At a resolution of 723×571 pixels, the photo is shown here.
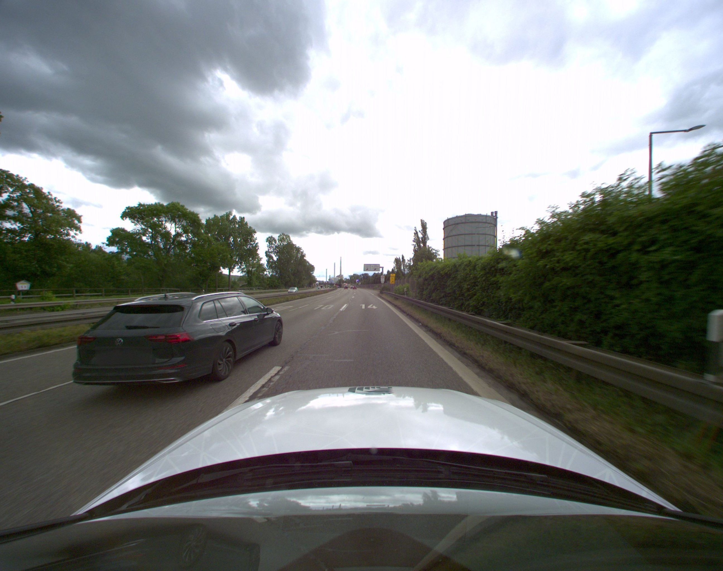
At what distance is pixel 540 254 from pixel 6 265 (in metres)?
40.5

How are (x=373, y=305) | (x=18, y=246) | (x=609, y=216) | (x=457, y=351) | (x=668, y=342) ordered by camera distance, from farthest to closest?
(x=18, y=246), (x=373, y=305), (x=457, y=351), (x=609, y=216), (x=668, y=342)

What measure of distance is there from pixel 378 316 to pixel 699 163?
10.9 meters

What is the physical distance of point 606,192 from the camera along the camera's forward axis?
160 inches

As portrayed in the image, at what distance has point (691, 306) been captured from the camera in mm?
2782

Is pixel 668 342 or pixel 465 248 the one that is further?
pixel 465 248

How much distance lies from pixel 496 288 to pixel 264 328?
6.00 metres

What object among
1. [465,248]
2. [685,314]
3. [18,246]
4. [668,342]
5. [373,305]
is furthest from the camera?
[18,246]

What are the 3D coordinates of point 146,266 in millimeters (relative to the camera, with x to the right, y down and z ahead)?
(-30485, -2299, 37375)

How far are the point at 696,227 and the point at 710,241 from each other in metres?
0.18

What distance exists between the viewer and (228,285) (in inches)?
2584

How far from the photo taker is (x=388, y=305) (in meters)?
20.6

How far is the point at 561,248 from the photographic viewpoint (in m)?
4.52

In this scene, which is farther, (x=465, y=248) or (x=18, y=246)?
(x=18, y=246)

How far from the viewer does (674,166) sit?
131 inches

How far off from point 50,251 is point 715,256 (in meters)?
41.8

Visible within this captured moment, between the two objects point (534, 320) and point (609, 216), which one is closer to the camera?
point (609, 216)

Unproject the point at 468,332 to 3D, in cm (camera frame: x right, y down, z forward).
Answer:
(266, 125, 705)

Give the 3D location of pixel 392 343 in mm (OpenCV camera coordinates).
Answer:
(683, 1542, 7103)

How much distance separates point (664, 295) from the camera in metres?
2.95

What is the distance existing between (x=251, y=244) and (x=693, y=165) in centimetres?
7002

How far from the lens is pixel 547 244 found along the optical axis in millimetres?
5099

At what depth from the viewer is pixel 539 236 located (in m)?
4.85
